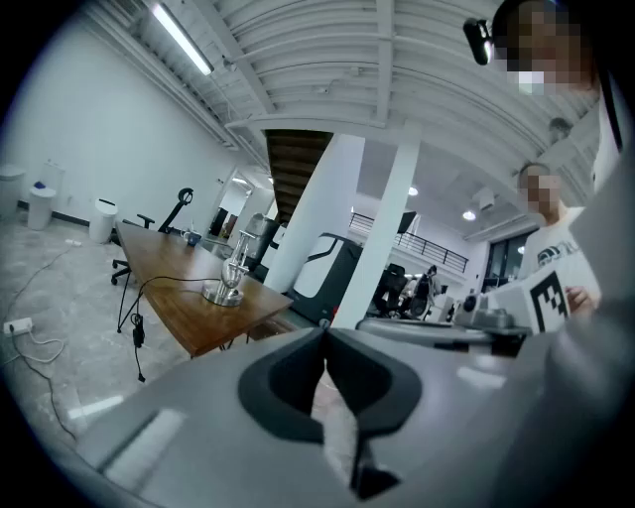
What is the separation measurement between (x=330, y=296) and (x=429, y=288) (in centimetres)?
212.9

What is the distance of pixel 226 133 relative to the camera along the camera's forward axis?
216.3cm

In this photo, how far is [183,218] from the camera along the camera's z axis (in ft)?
8.148

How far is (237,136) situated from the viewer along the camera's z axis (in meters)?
2.258

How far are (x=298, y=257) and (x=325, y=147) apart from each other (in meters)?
1.775

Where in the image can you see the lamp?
(230,273)

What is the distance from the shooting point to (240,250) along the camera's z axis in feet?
1.531

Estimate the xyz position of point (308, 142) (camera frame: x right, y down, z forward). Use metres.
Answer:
(-0.193, -1.793, 2.066)

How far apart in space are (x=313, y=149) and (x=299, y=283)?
7.048 ft

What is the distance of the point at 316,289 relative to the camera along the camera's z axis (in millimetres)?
1589

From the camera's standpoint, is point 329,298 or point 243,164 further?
point 243,164

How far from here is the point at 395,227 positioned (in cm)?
109.4

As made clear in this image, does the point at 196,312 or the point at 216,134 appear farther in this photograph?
the point at 216,134

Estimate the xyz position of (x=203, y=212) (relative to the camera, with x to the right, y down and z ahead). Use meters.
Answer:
(-2.731, -0.967, 2.928)

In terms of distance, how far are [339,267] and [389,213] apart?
0.741 meters

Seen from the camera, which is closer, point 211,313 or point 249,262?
point 211,313

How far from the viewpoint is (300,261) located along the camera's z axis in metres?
2.023

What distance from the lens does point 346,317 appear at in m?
1.088
